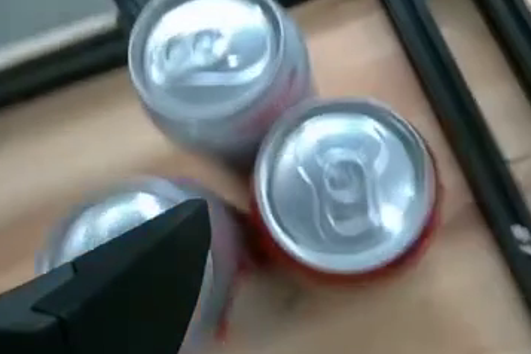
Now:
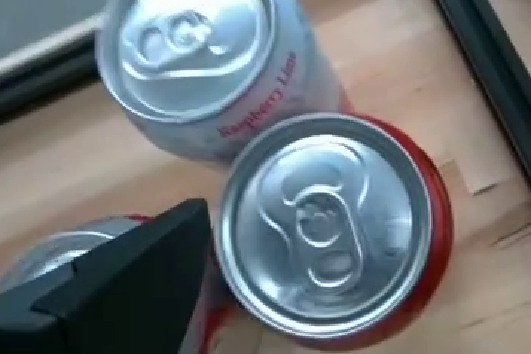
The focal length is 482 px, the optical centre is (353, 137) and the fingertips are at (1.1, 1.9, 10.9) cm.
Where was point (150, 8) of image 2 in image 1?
[171, 24]
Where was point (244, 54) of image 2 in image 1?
[257, 66]
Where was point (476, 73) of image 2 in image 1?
[430, 94]
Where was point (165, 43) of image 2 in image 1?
[188, 54]
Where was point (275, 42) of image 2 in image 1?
[284, 58]
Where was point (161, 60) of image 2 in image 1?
[184, 68]
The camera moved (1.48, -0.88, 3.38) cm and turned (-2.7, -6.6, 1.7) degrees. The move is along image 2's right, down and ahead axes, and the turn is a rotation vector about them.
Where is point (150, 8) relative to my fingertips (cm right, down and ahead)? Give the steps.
In image 1: (171, 24)
Lens distortion: small
With the camera's turn undone = (171, 24) rotated by (2.7, 6.6, -1.7) degrees = (227, 9)
Shift in x = 227 - 150 = 77 px
Pixels from centre = 227 - 353 = -126 px
Depth = (focal length * move right - pixels from centre * move ahead) / shift = (482 * 1.48 - (-126) * 3.38) / 77 = (713.36 - (-425.88)) / 77 = 1139.24 / 77 = 14.8 cm
Right of the camera = (x - centre x) * depth / focal length = (150 - 353) * 14.8 / 482 = -6.2 cm
Down from the camera = (y - centre y) * depth / focal length = (8 - 137) * 14.8 / 482 = -4.0 cm
Offset = (right, down, depth) - fingertips = (-6.2, -4.0, 14.8) - (1.1, 1.9, 10.9) = (-7.3, -5.9, 3.9) cm
Between the fingers? no
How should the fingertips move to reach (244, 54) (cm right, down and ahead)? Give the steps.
In image 1: (257, 66)
Lens distortion: small
With the camera's turn undone = (257, 66) rotated by (2.7, 6.6, -1.7) degrees = (311, 46)
Shift in x = 311 - 244 = 67 px
Pixels from centre = 311 - 353 = -42 px
Depth = (focal length * move right - pixels from centre * move ahead) / shift = (482 * 1.48 - (-42) * 3.38) / 67 = (713.36 - (-141.96)) / 67 = 855.32 / 67 = 12.8 cm
Right of the camera = (x - centre x) * depth / focal length = (244 - 353) * 12.8 / 482 = -2.9 cm
Down from the camera = (y - centre y) * depth / focal length = (54 - 137) * 12.8 / 482 = -2.2 cm
Offset = (right, down, depth) - fingertips = (-2.9, -2.2, 12.8) - (1.1, 1.9, 10.9) = (-4.0, -4.1, 1.9) cm
Between the fingers? no
